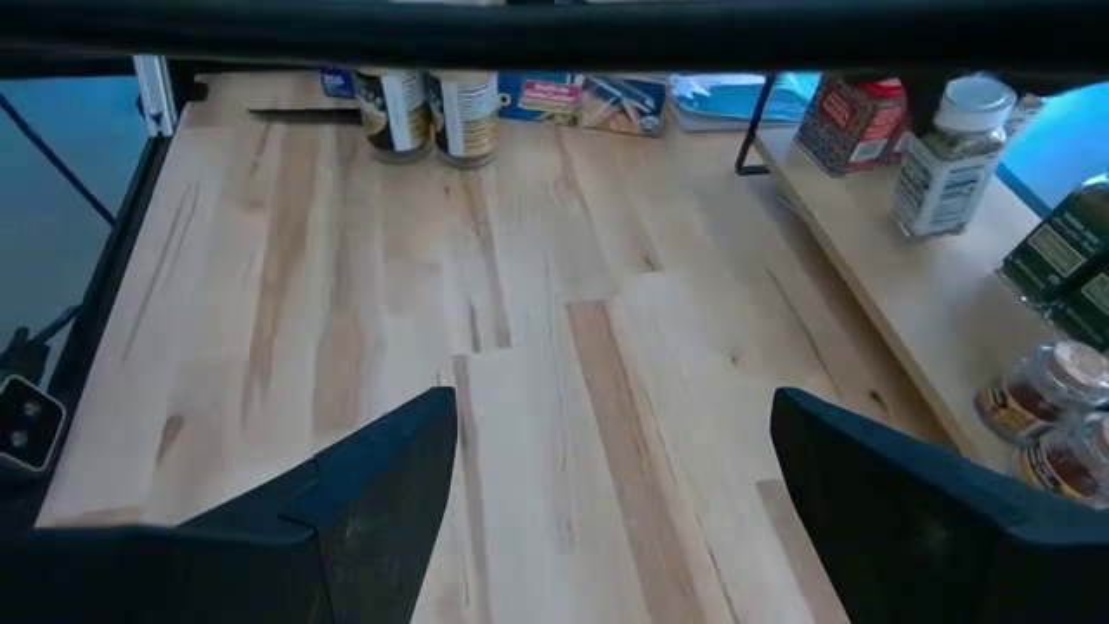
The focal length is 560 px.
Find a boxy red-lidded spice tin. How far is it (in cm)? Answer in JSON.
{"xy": [853, 120], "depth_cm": 44.4}
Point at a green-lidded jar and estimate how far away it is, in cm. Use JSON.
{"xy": [1049, 266], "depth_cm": 38.0}
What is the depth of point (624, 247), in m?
0.469
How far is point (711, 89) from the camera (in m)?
0.616
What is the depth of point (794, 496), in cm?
9.7
